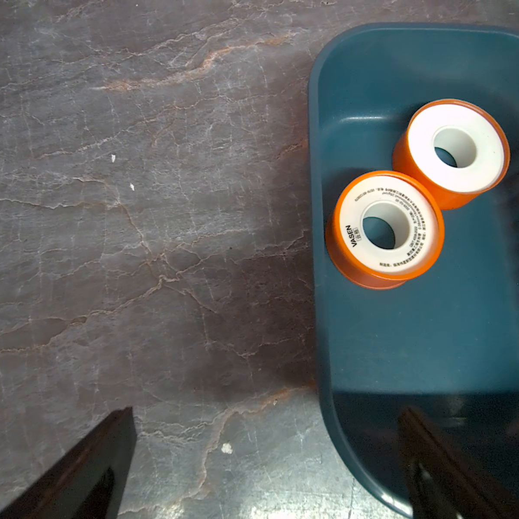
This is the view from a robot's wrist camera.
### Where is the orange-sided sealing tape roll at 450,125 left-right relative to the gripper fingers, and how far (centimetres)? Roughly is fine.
13cm to the right.

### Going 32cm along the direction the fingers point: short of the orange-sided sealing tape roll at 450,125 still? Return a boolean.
False

